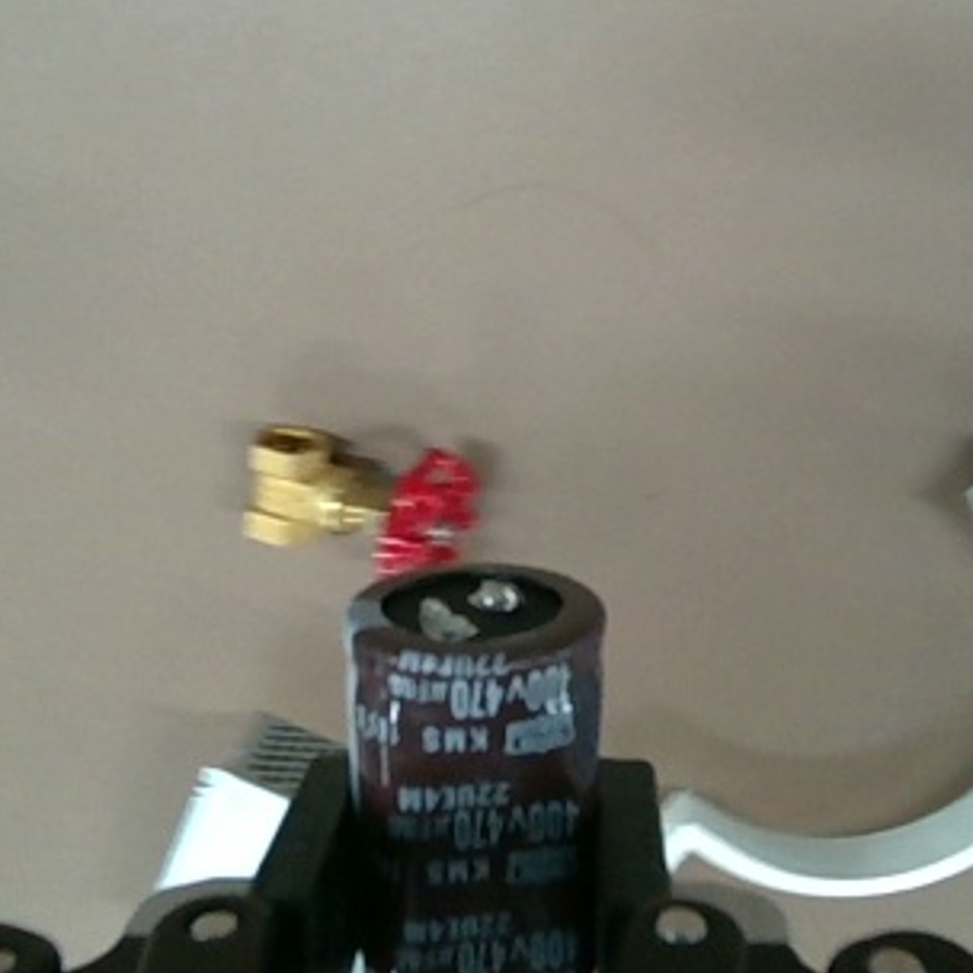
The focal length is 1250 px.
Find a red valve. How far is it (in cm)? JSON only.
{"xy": [433, 494], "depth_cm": 38.6}
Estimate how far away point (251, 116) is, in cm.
38.9
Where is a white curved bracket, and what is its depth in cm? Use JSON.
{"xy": [910, 856], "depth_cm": 43.6}
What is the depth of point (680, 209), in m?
0.387
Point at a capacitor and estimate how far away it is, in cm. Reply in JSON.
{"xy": [475, 660], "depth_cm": 12.6}
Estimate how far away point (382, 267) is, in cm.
40.1
